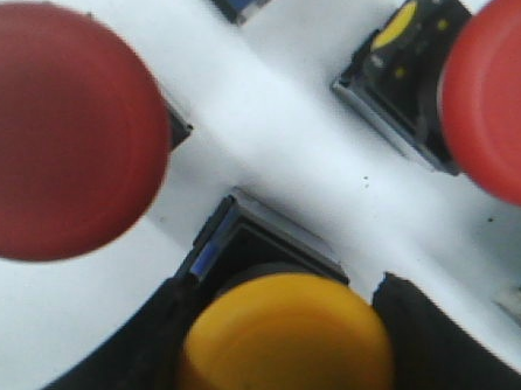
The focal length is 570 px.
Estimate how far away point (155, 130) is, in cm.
8.7
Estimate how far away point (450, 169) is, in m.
0.14
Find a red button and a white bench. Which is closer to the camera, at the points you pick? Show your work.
Red button: at (35, 130), depth: about 8.3 cm
White bench: at (262, 120), depth: about 16.3 cm
Compare the depths: 8.3 < 16.3
Closer to the camera: red button
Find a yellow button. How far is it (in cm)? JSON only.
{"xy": [286, 376], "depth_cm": 9.6}
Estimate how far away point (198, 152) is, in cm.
16.2
